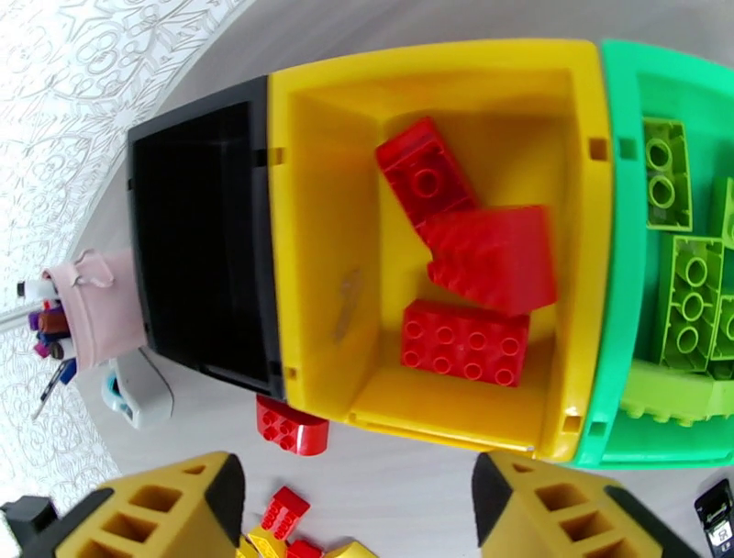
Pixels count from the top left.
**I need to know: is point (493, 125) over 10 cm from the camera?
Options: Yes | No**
Yes

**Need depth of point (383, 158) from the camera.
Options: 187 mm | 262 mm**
187 mm

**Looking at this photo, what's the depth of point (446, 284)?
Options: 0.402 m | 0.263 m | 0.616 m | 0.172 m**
0.172 m

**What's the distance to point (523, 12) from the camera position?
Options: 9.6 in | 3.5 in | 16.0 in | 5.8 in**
5.8 in

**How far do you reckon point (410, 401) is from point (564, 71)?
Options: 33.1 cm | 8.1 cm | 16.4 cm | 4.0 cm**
16.4 cm

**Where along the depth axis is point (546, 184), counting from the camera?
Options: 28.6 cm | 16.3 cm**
16.3 cm

